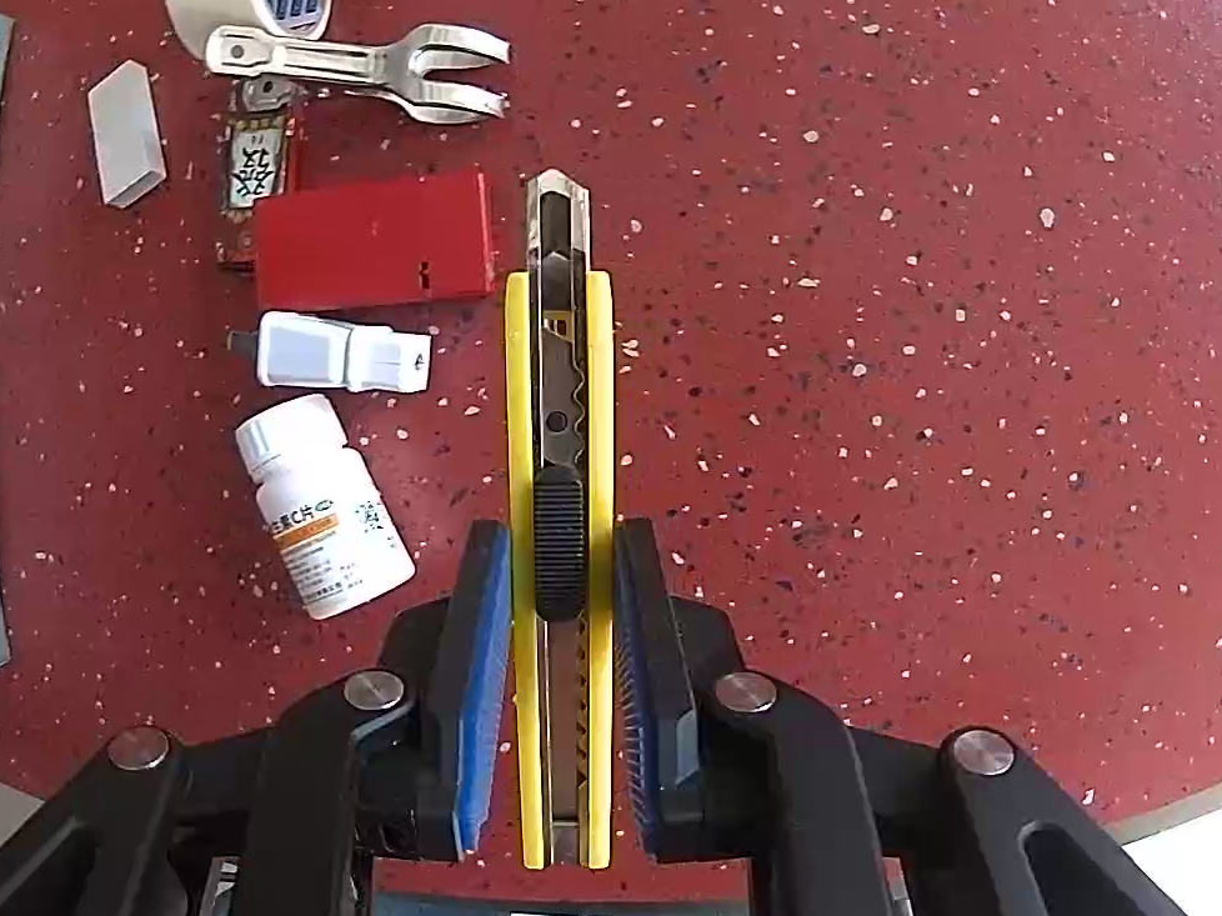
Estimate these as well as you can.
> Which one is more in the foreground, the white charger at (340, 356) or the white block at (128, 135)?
Comparing how far the white charger at (340, 356) and the white block at (128, 135) are from the camera, the nearer is the white charger.
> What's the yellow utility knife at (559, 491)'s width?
The breadth of the yellow utility knife at (559, 491) is about 0.016 meters.
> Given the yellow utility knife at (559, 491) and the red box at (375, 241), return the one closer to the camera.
Of the yellow utility knife at (559, 491) and the red box at (375, 241), nearest the camera position is the yellow utility knife.
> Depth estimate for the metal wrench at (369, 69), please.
The z-distance from the camera to the metal wrench at (369, 69) is 0.195 meters.
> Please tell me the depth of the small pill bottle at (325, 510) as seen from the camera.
The range from the camera to the small pill bottle at (325, 510) is 0.191 meters.
